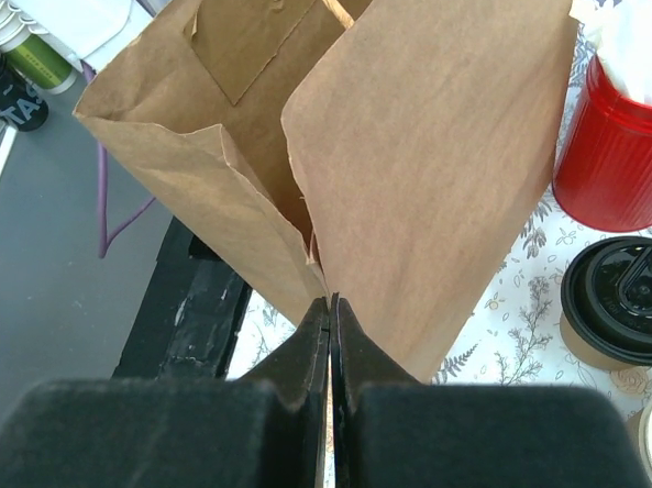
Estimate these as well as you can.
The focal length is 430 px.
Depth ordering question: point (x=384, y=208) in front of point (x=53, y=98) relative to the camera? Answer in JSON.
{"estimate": true}
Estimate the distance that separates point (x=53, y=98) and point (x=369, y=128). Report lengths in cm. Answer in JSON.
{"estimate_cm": 77.7}
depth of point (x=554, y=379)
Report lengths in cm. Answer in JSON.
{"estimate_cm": 34.6}
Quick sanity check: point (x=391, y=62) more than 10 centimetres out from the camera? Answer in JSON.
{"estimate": true}
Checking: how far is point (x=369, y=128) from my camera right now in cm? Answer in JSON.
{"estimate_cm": 16.3}
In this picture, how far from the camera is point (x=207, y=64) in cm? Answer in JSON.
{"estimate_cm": 20.5}
